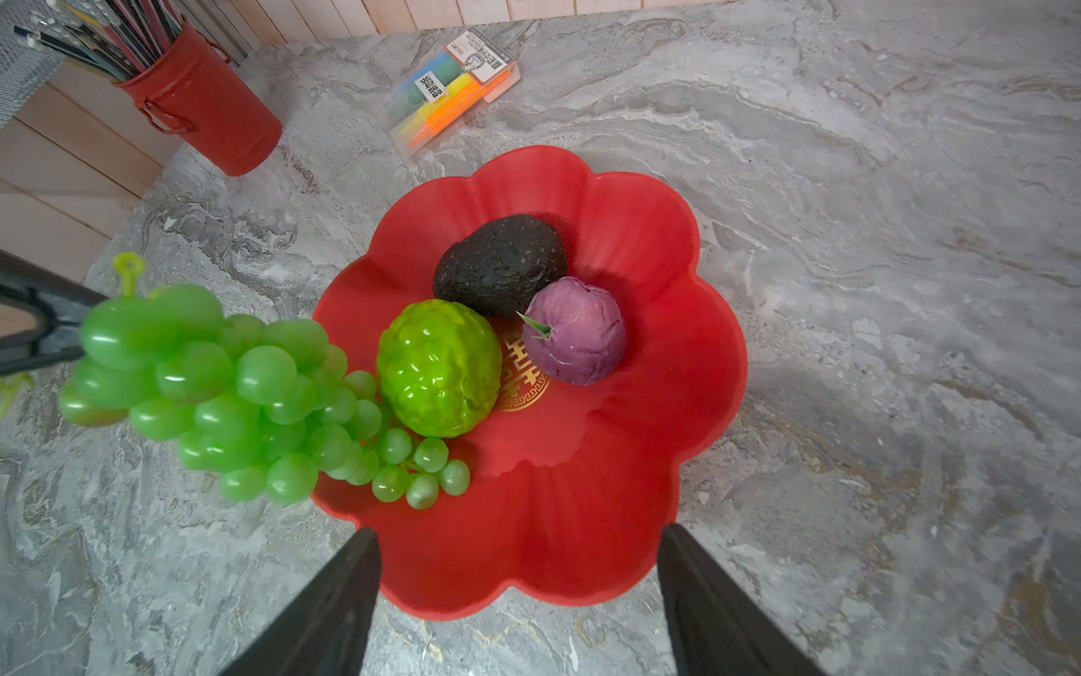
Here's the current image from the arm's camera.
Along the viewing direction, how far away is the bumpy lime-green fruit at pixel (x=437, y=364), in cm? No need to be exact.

approx. 20 cm

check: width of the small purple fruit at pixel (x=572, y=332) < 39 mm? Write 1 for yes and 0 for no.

0

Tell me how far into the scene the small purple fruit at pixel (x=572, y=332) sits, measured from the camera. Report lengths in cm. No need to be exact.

approx. 20 cm

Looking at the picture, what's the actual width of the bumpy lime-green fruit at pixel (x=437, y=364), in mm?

approx. 68 mm

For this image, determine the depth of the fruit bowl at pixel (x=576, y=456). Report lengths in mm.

approx. 222 mm

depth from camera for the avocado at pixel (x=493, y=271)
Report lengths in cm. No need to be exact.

approx. 23 cm

